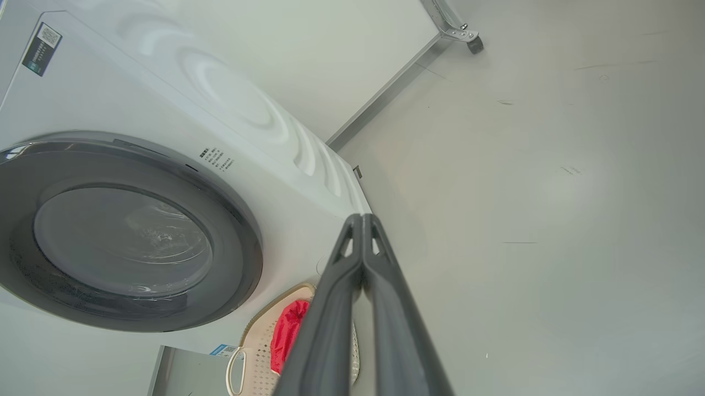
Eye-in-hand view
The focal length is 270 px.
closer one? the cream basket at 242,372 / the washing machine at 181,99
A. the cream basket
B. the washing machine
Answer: B.
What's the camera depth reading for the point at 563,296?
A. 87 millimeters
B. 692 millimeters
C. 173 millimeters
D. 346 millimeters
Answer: D.
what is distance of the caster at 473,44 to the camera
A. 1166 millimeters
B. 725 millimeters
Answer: B.
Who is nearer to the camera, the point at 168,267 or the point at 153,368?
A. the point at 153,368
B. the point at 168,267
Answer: B.
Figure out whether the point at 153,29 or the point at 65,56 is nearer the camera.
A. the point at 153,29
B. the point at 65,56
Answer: B.
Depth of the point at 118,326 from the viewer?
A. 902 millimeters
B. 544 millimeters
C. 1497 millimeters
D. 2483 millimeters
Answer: B.
